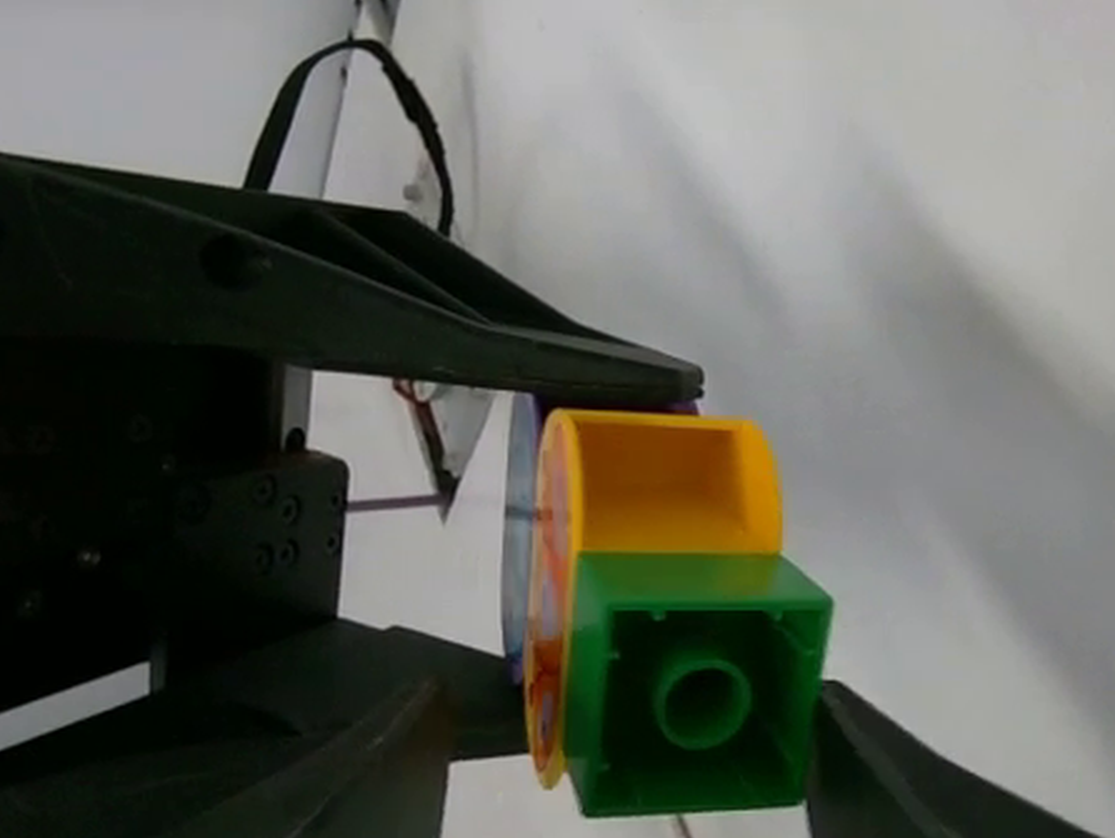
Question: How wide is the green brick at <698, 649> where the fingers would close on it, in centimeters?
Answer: 3.3

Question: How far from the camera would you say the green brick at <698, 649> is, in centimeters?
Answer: 12.6

